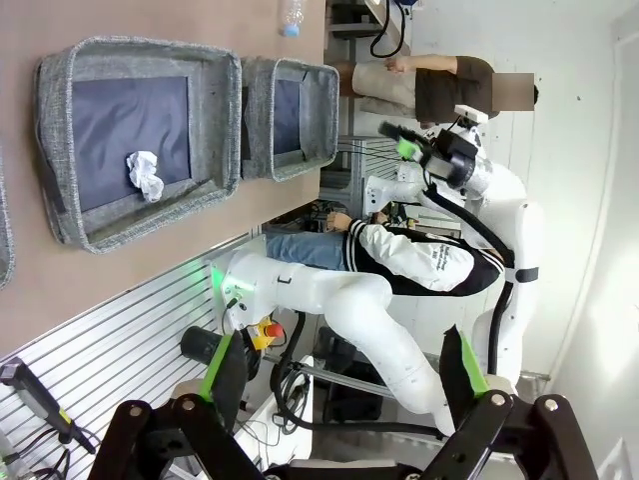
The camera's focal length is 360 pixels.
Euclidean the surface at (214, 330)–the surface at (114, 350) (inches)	12.8
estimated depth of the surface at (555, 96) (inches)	100.2
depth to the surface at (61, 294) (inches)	14.0
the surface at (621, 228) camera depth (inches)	92.5
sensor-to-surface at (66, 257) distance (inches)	14.0
